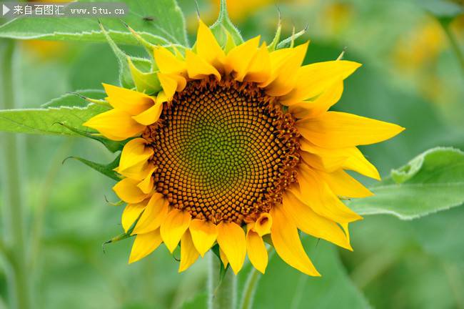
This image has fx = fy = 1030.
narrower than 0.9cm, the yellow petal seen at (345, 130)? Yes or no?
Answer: No
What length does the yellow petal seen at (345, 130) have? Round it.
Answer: Approx. 7cm
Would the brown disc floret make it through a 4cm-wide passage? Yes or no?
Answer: No
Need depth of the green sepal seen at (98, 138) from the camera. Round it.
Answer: Approx. 64cm
